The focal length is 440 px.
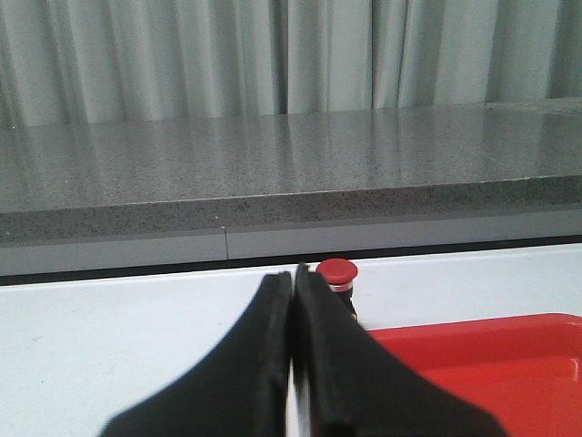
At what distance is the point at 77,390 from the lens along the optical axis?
0.387 m

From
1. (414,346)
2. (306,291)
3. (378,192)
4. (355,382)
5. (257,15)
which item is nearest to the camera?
(355,382)

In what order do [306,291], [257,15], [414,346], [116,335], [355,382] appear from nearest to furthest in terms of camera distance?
[355,382], [306,291], [414,346], [116,335], [257,15]

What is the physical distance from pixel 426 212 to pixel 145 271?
0.372 meters

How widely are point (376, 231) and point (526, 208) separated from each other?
0.196 m

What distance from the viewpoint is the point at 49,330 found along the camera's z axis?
471mm

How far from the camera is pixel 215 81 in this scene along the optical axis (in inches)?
41.37

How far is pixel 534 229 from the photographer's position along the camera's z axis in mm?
601

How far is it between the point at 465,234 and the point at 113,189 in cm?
47.2

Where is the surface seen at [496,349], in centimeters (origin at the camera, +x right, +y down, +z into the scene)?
(17.6, 13.0, 38.7)

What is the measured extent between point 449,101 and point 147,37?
72.6 centimetres

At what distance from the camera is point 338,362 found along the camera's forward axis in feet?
0.244

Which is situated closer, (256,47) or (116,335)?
(116,335)

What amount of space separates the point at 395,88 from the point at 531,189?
1.903ft

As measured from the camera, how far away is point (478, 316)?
0.452 m

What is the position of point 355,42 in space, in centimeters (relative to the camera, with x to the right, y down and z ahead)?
(14.6, -35.9, 103.1)

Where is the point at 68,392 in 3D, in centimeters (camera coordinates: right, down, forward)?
(-19.1, 16.6, 38.5)

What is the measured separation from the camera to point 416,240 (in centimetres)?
59.5

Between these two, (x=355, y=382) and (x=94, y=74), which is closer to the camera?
(x=355, y=382)

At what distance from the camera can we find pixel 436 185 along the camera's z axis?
55.3 cm

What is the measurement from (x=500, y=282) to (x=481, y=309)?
0.064m

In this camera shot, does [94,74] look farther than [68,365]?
Yes

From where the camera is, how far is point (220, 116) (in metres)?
1.081
